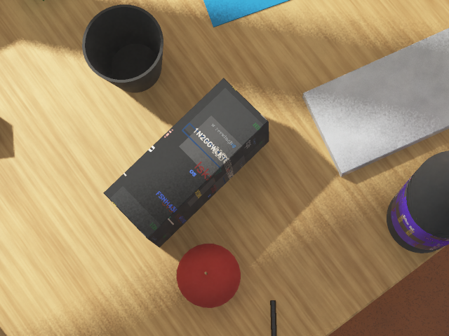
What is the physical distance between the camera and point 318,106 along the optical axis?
38.41 inches

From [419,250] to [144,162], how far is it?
30.5 centimetres

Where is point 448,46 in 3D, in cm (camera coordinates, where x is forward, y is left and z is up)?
(98.0, -25.0, 13.6)

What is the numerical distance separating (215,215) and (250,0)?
0.26 metres

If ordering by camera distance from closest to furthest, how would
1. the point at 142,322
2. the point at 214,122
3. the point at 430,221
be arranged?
the point at 430,221 < the point at 214,122 < the point at 142,322

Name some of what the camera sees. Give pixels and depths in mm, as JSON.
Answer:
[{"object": "cup", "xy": [125, 47], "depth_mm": 1019}]

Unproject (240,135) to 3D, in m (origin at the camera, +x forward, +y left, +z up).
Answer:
(0.898, -0.016, 0.033)

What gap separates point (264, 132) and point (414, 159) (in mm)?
179

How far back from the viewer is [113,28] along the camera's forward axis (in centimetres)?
97.6

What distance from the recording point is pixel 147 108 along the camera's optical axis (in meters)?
1.01

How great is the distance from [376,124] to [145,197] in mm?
270

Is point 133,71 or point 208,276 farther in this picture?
point 133,71

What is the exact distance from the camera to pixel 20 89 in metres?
1.02

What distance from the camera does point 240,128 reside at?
0.90 m

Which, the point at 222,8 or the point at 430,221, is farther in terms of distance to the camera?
the point at 222,8

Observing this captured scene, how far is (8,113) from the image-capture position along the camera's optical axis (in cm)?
101.7

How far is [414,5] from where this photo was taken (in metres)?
1.01

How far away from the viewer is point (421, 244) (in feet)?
2.92
